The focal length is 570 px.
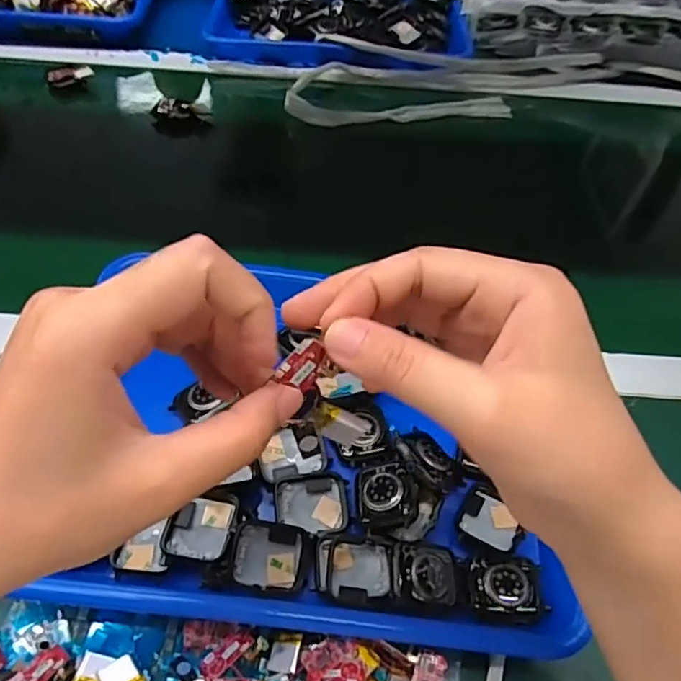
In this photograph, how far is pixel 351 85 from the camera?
27.82 inches

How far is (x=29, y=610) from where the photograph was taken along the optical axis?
0.314 meters

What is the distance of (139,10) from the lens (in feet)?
2.388

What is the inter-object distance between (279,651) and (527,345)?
0.721 ft

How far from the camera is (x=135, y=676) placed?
287 millimetres

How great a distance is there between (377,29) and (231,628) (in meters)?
0.692

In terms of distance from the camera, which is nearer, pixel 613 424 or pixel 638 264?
pixel 613 424

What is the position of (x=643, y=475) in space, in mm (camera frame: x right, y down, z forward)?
(92, 42, 174)

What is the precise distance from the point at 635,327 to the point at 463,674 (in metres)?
0.388

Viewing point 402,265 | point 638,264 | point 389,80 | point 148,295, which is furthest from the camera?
point 638,264

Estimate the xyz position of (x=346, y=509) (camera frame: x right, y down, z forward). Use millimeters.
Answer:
(3, 100, 337)

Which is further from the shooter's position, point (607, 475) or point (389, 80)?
point (389, 80)

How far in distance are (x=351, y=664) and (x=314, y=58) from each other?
0.659 m

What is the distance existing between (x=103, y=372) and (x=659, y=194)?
5.844 feet

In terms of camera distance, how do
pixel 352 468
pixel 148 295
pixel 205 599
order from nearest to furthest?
pixel 148 295, pixel 205 599, pixel 352 468

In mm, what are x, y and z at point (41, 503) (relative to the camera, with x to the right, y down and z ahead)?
(-77, 42, 145)

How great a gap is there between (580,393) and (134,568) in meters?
0.252

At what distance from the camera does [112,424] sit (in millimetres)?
151

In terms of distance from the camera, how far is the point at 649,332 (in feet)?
1.807

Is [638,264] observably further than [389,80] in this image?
Yes

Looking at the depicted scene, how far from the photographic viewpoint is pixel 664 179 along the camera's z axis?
1580 millimetres

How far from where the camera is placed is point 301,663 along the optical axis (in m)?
0.285

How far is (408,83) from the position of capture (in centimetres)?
70.6
